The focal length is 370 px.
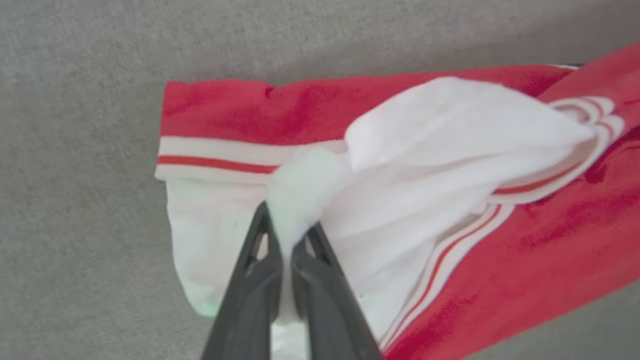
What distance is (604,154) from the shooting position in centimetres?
21.1

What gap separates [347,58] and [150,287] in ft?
0.531

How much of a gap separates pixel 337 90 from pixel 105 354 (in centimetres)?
18.8

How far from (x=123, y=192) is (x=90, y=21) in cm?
9.1

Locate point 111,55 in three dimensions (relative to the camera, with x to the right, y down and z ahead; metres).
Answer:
(-0.109, -0.065, 0.173)

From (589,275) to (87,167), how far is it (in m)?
0.298

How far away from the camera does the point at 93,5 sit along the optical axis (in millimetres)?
169

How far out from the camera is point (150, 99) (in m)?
0.178

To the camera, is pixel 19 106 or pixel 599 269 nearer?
pixel 19 106

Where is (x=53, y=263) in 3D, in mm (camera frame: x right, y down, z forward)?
(-143, 46, 182)

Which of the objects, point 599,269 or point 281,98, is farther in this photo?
point 599,269

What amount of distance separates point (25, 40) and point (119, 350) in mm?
174

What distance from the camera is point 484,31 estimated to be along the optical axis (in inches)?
7.76

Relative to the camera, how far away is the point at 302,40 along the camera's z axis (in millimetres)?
185

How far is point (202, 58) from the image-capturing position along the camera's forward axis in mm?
180

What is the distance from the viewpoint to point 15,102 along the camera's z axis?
16.9 centimetres

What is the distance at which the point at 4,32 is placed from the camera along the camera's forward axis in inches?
6.44

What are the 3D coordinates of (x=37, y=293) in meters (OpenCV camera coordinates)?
(-0.152, 0.062, 0.183)

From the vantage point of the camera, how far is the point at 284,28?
0.183 meters

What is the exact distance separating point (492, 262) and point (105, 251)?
213 mm
